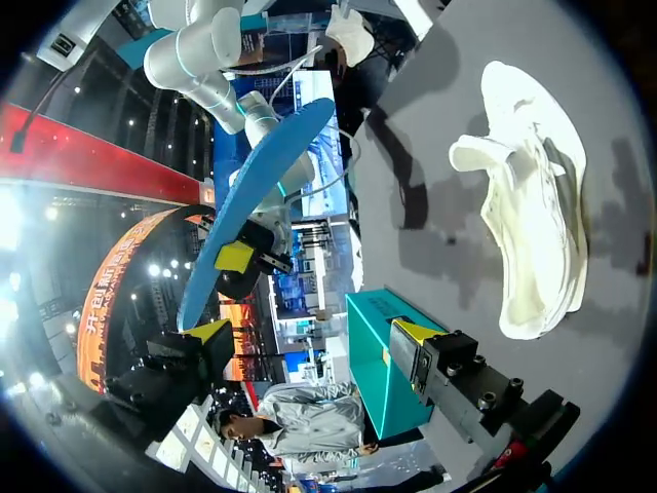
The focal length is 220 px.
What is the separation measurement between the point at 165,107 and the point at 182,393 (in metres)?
5.975

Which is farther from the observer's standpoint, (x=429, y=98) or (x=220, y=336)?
(x=429, y=98)

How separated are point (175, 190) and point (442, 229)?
16.048 ft

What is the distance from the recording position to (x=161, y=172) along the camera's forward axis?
3297 millimetres

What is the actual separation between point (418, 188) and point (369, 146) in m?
0.346

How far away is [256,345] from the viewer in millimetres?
5560

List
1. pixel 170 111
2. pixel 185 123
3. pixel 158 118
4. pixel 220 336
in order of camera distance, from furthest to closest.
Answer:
pixel 185 123, pixel 170 111, pixel 158 118, pixel 220 336

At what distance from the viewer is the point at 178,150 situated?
420.1 cm

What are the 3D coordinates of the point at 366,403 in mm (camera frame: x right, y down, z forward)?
(136, 471, 517)

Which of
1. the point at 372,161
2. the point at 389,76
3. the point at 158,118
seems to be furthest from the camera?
the point at 158,118

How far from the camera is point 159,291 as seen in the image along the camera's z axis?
3.695m

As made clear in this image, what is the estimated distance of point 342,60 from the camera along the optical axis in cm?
247.4

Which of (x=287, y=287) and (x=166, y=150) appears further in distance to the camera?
(x=287, y=287)

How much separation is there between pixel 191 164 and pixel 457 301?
6299 mm

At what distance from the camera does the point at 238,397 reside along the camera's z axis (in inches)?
195.51

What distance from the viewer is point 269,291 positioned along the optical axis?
5.861 m

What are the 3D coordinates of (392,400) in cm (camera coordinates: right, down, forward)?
(14.7, 31.8, 34.9)

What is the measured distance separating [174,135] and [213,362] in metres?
5.950

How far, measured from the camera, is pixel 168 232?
407.8cm

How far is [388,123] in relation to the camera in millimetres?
530

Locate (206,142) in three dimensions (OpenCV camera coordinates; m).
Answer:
(-3.473, -3.139, 5.374)

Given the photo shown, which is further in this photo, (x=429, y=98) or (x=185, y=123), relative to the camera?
(x=185, y=123)

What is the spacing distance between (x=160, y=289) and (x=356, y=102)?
16.911ft
